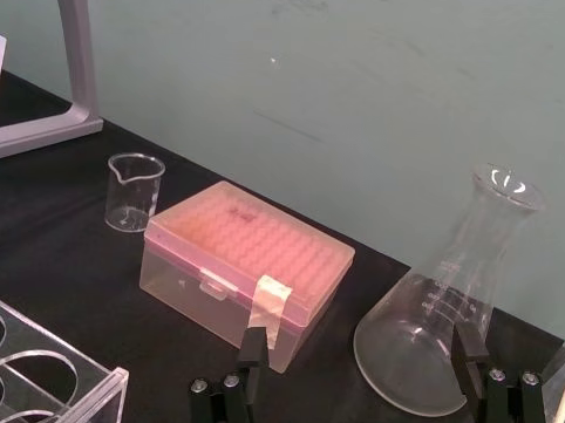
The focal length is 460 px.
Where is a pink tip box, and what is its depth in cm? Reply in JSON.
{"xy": [209, 251], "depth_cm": 27.5}
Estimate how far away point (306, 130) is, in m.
0.71
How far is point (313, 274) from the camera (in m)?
0.29
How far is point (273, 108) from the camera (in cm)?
71.3
